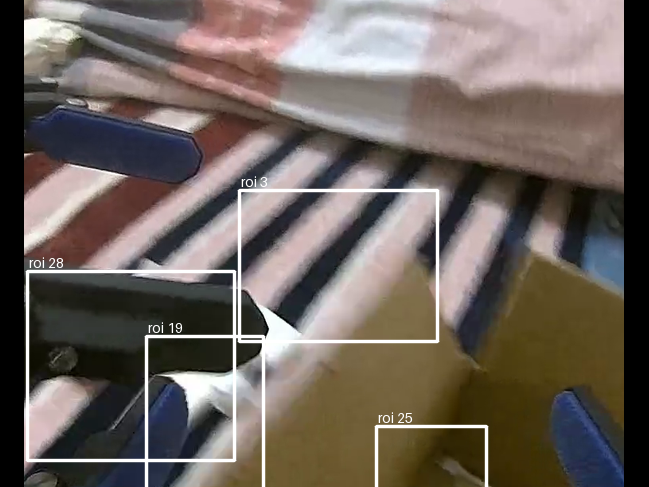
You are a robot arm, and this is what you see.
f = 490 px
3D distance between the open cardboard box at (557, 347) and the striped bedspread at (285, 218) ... 0.31 m.
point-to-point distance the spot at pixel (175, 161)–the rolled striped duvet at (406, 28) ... 0.41 m.
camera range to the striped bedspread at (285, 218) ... 0.48 m.
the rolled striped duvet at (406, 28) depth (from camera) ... 0.50 m.
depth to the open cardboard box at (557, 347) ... 0.21 m.
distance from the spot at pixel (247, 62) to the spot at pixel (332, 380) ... 0.48 m.
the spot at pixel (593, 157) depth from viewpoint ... 0.43 m.
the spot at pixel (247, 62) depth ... 0.56 m.
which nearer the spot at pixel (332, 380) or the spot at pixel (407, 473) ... The spot at pixel (332, 380).
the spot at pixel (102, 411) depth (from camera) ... 0.32 m.
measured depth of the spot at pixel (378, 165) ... 0.55 m.
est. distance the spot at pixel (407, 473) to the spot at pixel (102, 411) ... 0.22 m.
